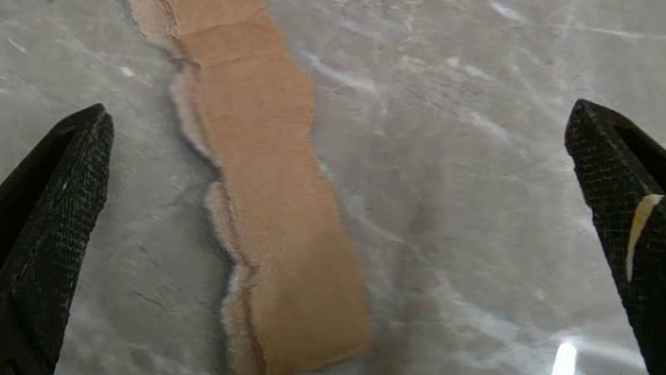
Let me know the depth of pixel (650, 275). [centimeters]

9.3 cm

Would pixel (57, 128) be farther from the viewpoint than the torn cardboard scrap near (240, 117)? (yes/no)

no

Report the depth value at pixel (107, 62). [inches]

5.0 in

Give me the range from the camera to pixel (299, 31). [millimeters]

146 mm

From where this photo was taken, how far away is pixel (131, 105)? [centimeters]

12.6 cm

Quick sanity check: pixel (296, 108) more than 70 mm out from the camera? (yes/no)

yes

